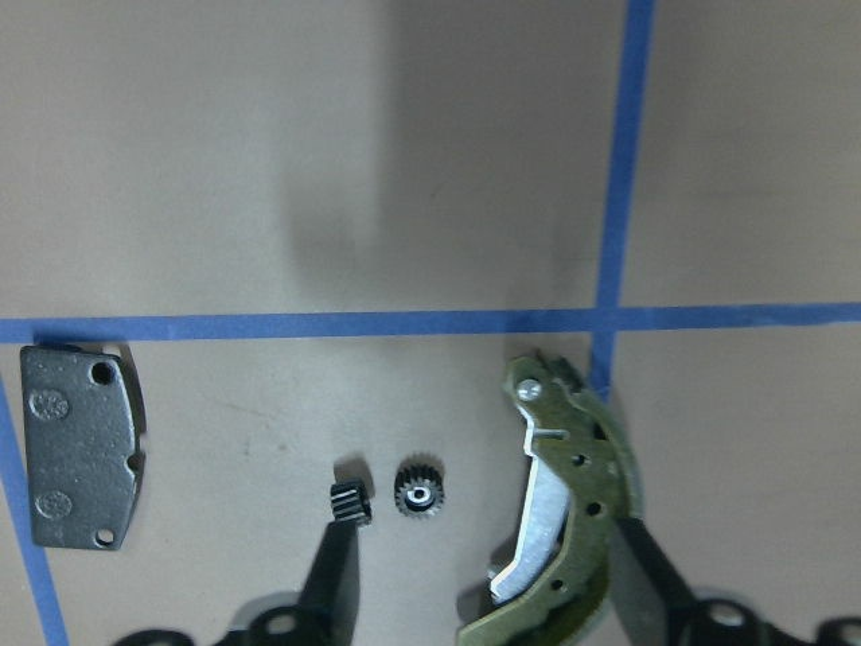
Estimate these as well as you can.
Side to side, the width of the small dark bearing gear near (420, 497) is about 2.0 centimetres.
